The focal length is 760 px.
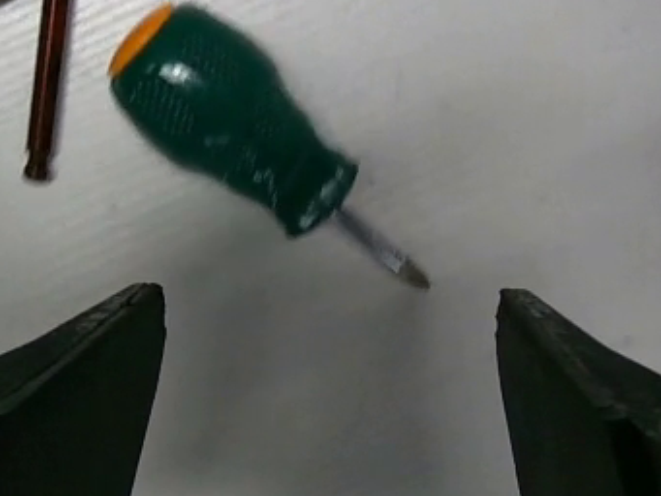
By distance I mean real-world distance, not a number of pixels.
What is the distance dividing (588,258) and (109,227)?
13.4 centimetres

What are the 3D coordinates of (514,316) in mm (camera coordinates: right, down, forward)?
(32, 12, 133)

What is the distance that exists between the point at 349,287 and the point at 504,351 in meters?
0.075

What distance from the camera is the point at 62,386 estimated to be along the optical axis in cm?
10.2

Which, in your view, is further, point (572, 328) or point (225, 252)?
point (225, 252)

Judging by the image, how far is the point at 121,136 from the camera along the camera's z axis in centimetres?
19.3

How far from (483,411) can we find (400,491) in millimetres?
34

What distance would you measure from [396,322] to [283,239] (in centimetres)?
4.0

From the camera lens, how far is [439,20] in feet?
0.648

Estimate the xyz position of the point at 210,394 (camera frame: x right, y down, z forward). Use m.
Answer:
(-0.033, 0.040, 0.211)

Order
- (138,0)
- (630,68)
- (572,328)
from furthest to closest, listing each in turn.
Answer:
1. (630,68)
2. (138,0)
3. (572,328)

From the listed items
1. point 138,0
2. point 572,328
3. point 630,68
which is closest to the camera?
point 572,328

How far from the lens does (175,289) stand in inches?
8.01

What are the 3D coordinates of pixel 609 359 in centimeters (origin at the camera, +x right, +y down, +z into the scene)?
(3.8, 1.5, 10.3)

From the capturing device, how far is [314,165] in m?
0.179

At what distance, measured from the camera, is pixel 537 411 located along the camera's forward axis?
11.6 centimetres

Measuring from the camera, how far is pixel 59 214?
0.195 meters

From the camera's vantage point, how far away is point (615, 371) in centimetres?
9.9

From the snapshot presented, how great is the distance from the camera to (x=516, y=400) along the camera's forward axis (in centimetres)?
13.1

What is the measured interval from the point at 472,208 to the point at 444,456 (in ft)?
0.245

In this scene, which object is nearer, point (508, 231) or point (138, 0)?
point (138, 0)

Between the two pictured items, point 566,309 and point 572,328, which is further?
point 566,309

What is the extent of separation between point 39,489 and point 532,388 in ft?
0.235
